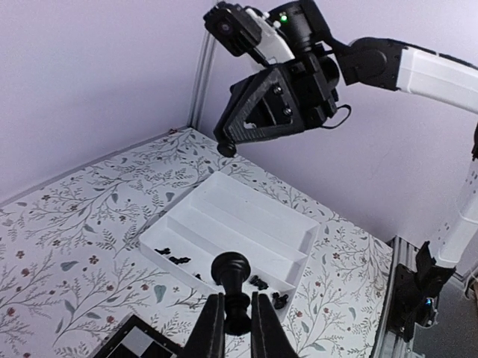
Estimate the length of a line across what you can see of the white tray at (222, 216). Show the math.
True span ≈ 27.1 cm
Edges: (170, 211), (300, 278)
Span in pixels = √((300 - 170)² + (278 - 211)²) = 146 px
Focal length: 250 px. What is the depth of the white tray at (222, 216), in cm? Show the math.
Distance = focal length × true span / span in pixels = 250 × 27.1 / 146 = 46.4 cm
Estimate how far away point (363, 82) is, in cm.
24.9
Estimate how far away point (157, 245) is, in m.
0.416
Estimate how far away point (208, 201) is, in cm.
54.3
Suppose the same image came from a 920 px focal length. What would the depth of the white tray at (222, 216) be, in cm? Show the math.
Distance = focal length × true span / span in pixels = 920 × 27.1 / 146 = 170.8 cm
